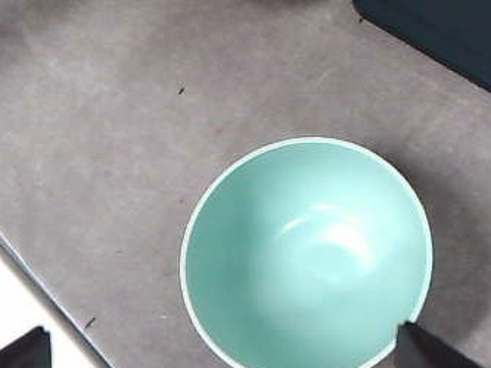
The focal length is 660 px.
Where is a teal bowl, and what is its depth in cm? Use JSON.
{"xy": [305, 258], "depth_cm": 36.3}
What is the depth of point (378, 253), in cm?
34.7
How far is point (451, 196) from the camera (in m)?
0.35
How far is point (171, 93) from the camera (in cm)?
43.9
